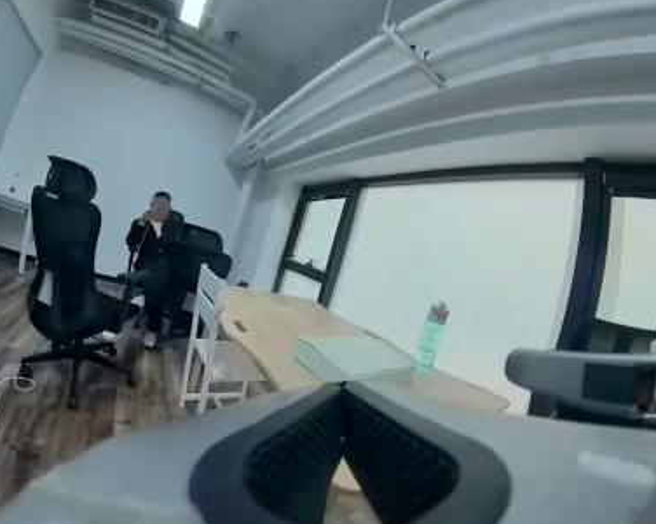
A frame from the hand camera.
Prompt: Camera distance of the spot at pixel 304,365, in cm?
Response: Approximately 73 cm.

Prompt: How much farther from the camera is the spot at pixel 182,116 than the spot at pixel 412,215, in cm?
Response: Approximately 113 cm.

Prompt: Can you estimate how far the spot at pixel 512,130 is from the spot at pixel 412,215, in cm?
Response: Approximately 86 cm.

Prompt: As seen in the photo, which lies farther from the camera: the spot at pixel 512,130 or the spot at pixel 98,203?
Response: The spot at pixel 98,203.

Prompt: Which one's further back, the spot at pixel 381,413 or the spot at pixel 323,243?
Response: The spot at pixel 323,243.

